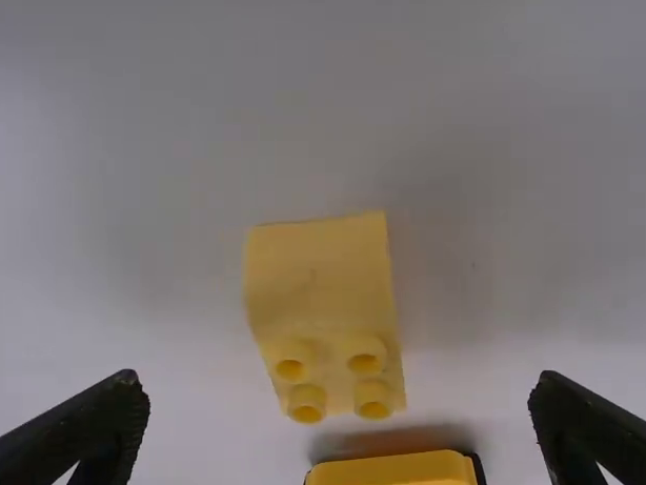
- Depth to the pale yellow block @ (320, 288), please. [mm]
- Roughly 85 millimeters
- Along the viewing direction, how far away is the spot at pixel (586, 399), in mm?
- Roughly 75 millimeters
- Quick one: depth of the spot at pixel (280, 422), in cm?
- Roughly 14.4 centimeters
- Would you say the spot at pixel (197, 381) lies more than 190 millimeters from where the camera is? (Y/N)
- N
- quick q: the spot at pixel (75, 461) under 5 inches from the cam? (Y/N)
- Y
